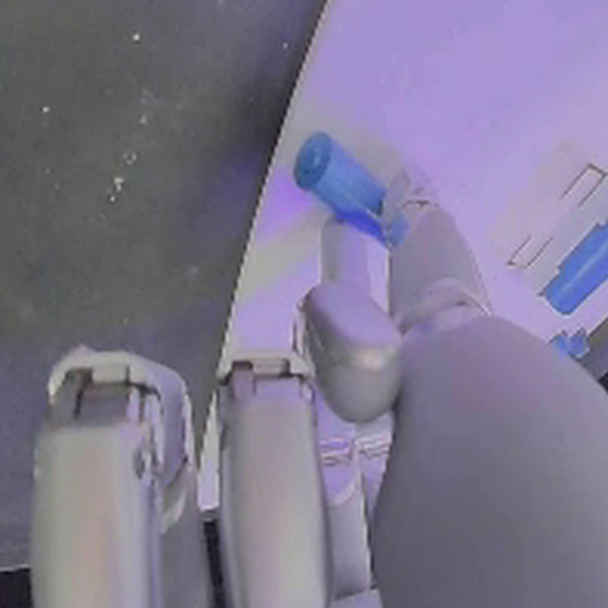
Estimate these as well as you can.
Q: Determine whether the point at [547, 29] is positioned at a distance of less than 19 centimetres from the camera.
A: yes
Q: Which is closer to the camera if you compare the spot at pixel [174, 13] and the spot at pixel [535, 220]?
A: It looks like the spot at pixel [174, 13] is nearer.
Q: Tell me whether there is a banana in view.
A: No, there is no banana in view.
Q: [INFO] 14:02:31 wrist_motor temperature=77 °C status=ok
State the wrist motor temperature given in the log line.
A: 77 °C
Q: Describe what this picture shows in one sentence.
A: A grey robotic hand holds a blue cylindrical object over a pale, purple-tinted surface with a dark speckled area to the left and more blue objects to the right.
